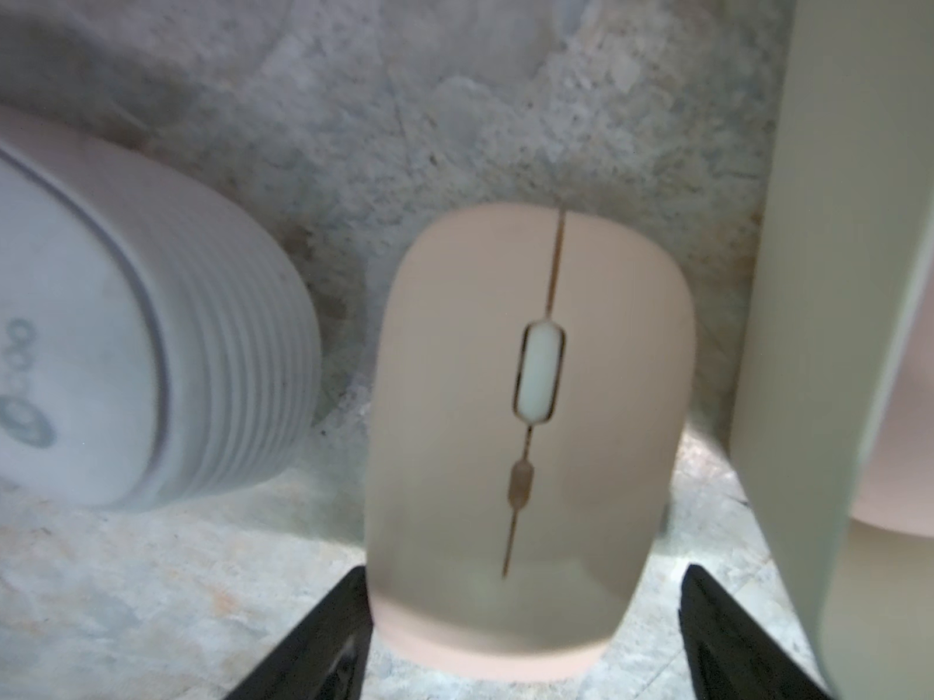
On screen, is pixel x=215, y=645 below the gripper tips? yes
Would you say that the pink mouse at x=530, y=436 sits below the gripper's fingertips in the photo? no
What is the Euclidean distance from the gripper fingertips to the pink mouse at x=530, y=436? 2 in
